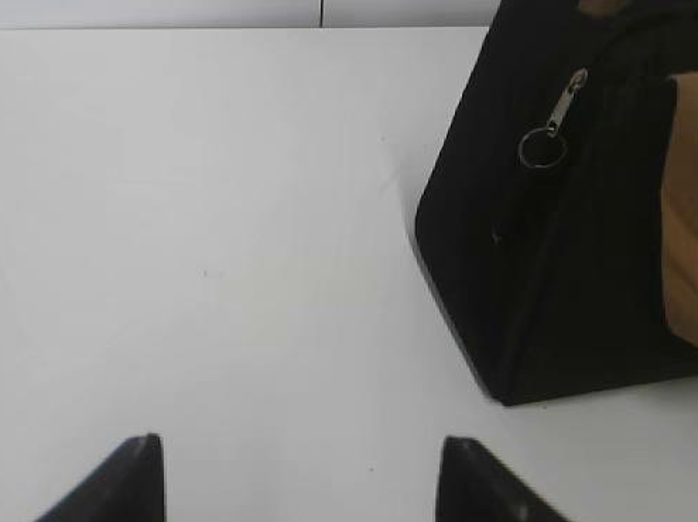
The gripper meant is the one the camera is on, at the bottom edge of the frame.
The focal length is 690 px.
<question>Please find the distance between the zipper seen at (555, 120) and the gripper's fingertips.</question>
<answer>283mm</answer>
